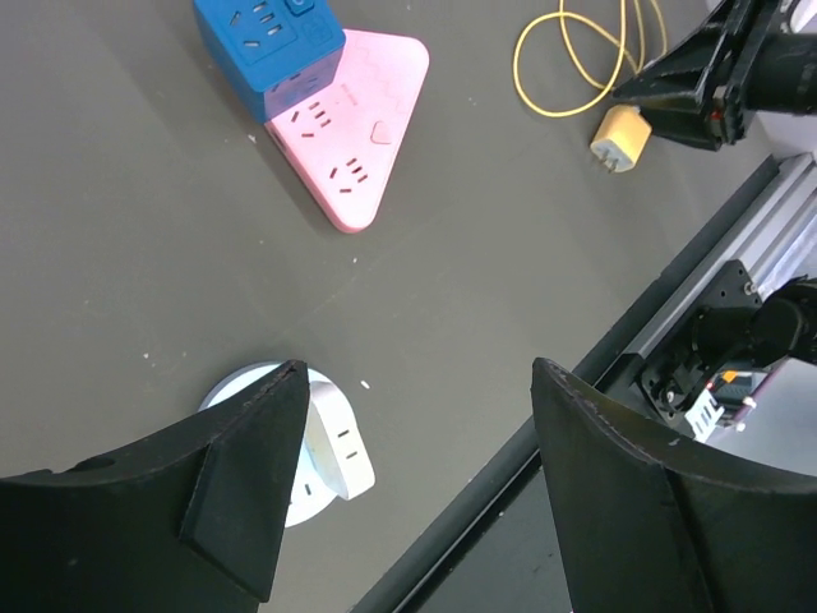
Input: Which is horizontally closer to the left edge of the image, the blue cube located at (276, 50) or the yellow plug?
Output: The blue cube
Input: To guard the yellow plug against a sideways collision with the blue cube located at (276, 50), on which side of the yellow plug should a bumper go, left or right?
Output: Left
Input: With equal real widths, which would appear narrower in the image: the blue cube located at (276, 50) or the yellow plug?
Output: The yellow plug
